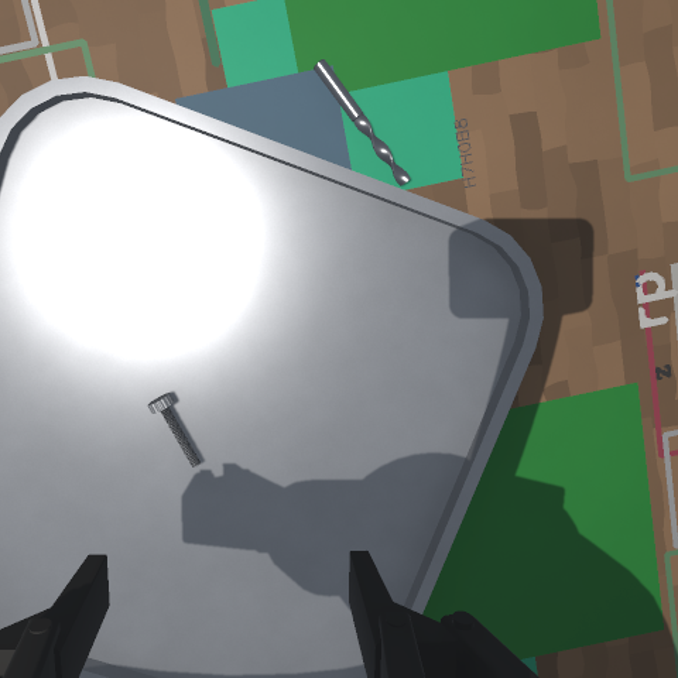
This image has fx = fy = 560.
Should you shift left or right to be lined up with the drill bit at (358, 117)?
Hmm, right.
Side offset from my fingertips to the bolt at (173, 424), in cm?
3.3 cm to the left, roughly.
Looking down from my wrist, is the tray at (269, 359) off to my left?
no
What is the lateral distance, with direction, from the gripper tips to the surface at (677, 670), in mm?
236 mm to the right.
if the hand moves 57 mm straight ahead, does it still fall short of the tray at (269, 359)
yes
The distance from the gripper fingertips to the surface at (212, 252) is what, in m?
Close to 0.150 m.
